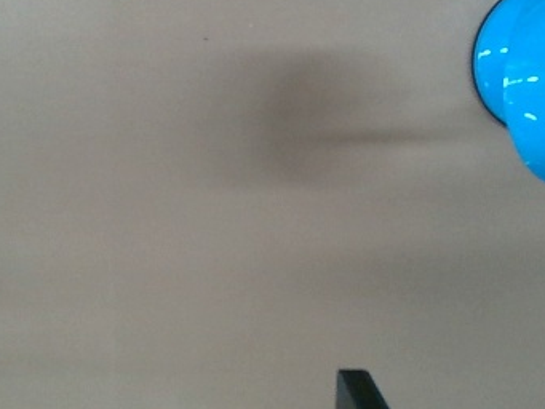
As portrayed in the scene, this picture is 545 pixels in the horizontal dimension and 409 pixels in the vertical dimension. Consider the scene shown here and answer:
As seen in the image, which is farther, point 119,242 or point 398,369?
point 398,369

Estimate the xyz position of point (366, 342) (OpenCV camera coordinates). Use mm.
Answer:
(90, 134, 633)

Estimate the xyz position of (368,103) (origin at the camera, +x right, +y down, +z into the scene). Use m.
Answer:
(0.086, -0.093, 0.573)

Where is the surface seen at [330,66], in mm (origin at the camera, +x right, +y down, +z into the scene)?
(51, -125, 561)

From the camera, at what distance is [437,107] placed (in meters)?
0.582

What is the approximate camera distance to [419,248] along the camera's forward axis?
0.615 meters

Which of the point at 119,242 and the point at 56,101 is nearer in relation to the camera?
the point at 56,101

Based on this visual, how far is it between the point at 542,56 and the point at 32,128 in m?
0.415

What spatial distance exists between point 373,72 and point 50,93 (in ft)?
0.962

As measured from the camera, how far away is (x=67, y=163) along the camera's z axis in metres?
0.554

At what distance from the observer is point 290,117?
56.8cm

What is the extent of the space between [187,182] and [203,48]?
0.407ft

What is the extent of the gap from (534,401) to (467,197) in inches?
8.99

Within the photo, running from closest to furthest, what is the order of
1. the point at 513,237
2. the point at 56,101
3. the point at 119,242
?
the point at 56,101 < the point at 119,242 < the point at 513,237

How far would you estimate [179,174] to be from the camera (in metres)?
0.569

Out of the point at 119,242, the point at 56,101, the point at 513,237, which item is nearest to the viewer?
the point at 56,101

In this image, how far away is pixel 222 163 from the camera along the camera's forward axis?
0.571m

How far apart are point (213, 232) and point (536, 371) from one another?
354 mm

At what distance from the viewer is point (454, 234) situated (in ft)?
2.018

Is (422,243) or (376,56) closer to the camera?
(376,56)

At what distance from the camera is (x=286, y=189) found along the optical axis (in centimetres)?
58.5

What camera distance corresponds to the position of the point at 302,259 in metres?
0.604

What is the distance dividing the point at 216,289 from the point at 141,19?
0.263 meters
